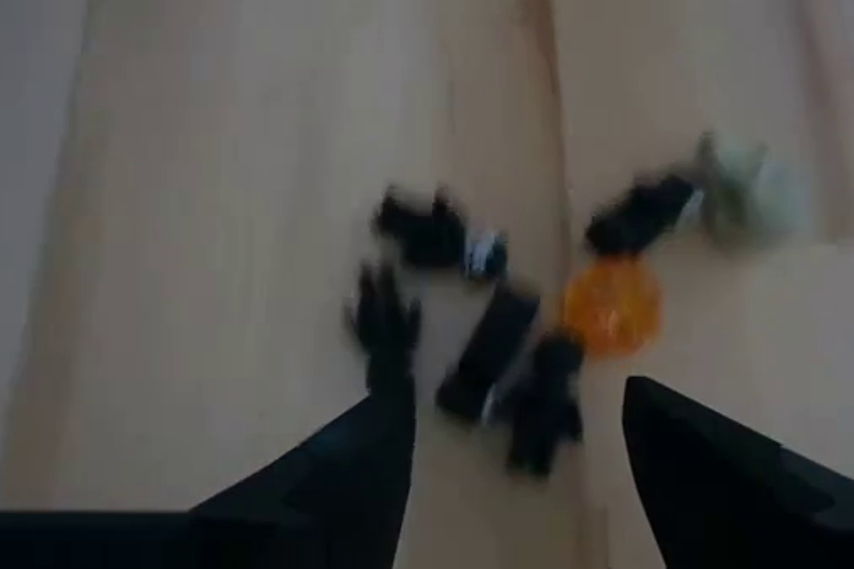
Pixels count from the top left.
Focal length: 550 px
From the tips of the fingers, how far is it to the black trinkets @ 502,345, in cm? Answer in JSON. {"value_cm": 2.1}
